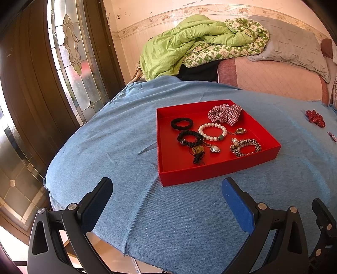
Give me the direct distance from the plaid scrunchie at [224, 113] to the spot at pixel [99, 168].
around 33.9 centimeters

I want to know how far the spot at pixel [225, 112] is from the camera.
around 31.4 centimeters

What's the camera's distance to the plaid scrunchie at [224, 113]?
around 31.4 centimeters

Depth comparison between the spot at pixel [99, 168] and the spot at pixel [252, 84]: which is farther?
the spot at pixel [252, 84]

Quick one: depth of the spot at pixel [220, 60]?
around 58.1 centimeters

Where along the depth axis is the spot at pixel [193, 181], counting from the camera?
around 20.1 centimeters

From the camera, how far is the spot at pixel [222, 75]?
around 61.0 centimeters

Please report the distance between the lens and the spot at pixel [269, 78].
around 46.6 centimeters

